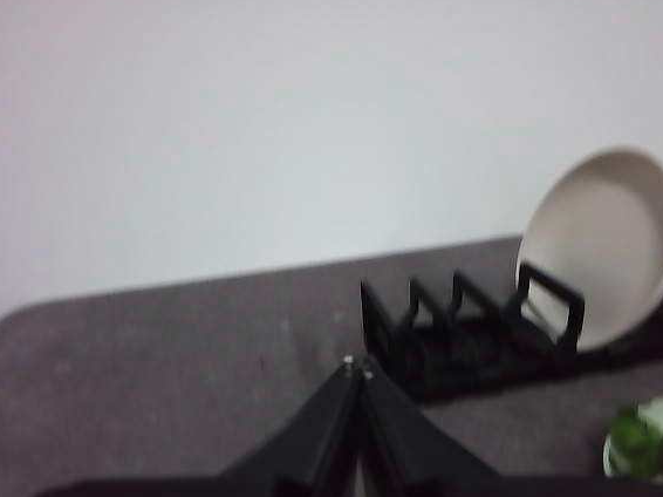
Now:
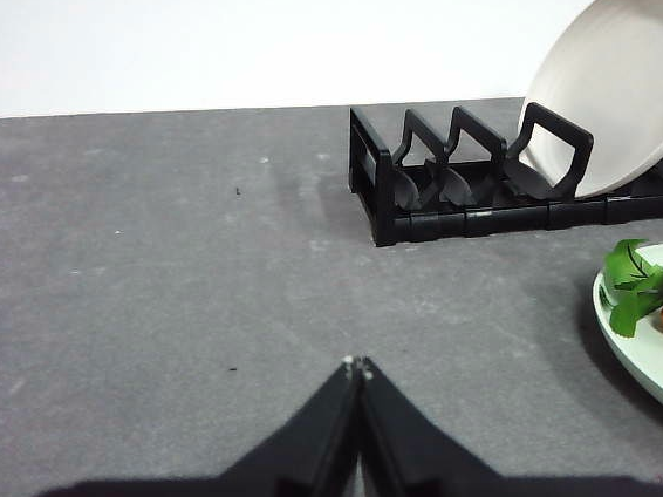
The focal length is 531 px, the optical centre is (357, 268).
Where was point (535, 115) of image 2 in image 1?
[529, 272]
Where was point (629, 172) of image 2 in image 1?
[623, 329]
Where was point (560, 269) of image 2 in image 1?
[573, 428]
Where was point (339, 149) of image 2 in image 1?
[353, 306]
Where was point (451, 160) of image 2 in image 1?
[458, 316]
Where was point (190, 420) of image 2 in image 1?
out of view
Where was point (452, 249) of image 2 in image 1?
[467, 412]
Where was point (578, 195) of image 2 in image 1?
[579, 348]
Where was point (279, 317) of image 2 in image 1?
out of view
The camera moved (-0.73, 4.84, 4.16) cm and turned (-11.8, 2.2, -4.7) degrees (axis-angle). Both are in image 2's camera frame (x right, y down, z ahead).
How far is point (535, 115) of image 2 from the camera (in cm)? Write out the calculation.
Same point in image 1: (529, 272)
Lens distortion: small
With the camera's turn undone = (529, 272) rotated by (11.8, -2.2, 4.7) degrees = (513, 175)
Disparity in y = 175 - 115 = 60 px
Pixels from centre = 175 - 268 = -93 px
Depth = (focal length × move down - pixels from centre × move ahead) / disparity = (531 × 4.84 - (-93) × 4.16) / 60 = (2570.04 - (-386.88)) / 60 = 2956.92 / 60 = 49.3 cm
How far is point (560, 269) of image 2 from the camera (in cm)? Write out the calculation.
Same point in image 1: (573, 428)
Lens distortion: small
With the camera's turn undone = (573, 428) rotated by (11.8, -2.2, 4.7) degrees = (533, 328)
Disparity in y = 328 - 269 = 59 px
Pixels from centre = 328 - 268 = 60 px
Depth = (focal length × move down - pixels from centre × move ahead) / disparity = (531 × 4.84 - 60 × 4.16) / 59 = (2570.04 - 249.6) / 59 = 2320.44 / 59 = 39.3 cm
